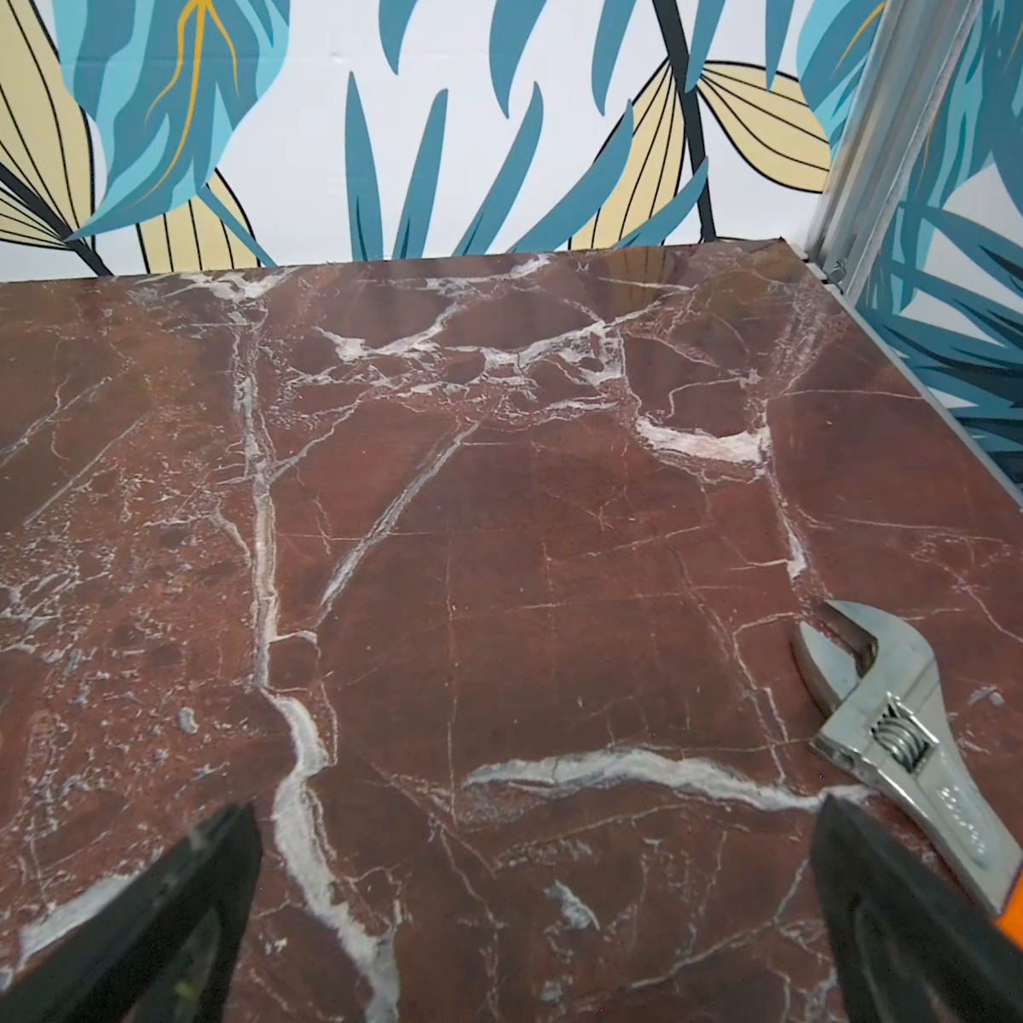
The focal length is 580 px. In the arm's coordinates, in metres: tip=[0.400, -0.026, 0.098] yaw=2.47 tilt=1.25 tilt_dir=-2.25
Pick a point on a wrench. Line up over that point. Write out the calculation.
Wrench: at (904, 742)
Going straight down, the gripper lands at: (529, 943)
Gap right in the picture ≈ 0.116 m
Gap up in the picture ≈ 0.046 m
Picture right, in the arm's axes = (cos(yaw), sin(yaw)) = (cos(2.47), sin(2.47)) = (-0.783, 0.622)
Picture up, in the arm's axes = (-sin(yaw), cos(yaw)) = (-0.622, -0.783)
Move = gap right * picture right + gap up * picture up = 0.116 * (-0.783, 0.622) + 0.046 * (-0.622, -0.783) = (-0.119, 0.036) m
Target = tip + move = (0.400, -0.026) + (-0.119, 0.036) = (0.281, 0.010) m
Distance to move = sqrt((-0.119)^2 + 0.036^2) = 0.124 m
Lined up to begin with (within 0.02 m)? 0.124 >= 0.02, so no
